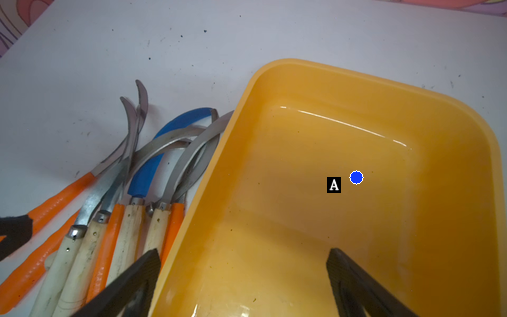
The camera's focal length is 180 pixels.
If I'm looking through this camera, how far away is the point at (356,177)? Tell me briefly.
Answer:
Roughly 23.1 centimeters from the viewpoint.
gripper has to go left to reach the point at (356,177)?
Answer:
no
